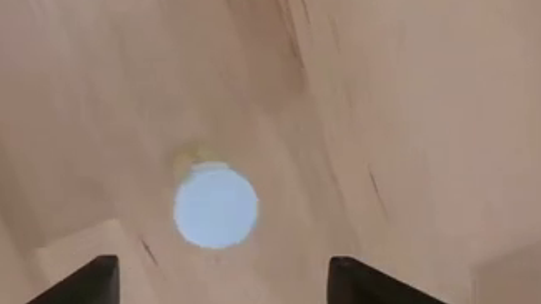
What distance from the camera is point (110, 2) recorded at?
205mm

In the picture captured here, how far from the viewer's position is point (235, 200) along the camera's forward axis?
0.545 feet

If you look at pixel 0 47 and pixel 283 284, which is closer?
pixel 0 47

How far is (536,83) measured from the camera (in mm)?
250

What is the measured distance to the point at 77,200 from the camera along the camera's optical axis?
0.711ft

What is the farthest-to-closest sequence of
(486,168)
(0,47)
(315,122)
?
(486,168)
(315,122)
(0,47)

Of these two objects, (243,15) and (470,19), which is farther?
(470,19)

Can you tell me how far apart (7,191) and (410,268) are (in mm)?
182

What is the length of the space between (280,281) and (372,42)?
110mm

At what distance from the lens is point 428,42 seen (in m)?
0.236

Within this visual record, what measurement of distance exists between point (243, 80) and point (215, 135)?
0.083 feet

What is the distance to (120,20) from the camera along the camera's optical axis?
8.17 inches

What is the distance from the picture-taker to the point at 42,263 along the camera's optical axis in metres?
0.218

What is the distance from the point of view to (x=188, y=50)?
8.48 inches

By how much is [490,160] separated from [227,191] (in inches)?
5.48

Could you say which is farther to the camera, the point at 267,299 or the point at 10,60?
the point at 267,299

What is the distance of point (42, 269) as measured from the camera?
0.718 feet

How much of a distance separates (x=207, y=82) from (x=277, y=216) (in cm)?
6.6

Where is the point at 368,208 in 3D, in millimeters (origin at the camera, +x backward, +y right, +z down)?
(-245, 42, 25)

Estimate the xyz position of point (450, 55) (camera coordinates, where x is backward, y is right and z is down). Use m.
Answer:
(-0.239, 0.073, -0.039)

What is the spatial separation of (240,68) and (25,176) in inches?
3.91

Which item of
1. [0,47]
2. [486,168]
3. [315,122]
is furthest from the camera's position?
[486,168]

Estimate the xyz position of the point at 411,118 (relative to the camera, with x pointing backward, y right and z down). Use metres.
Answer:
(-0.241, 0.058, -0.014)
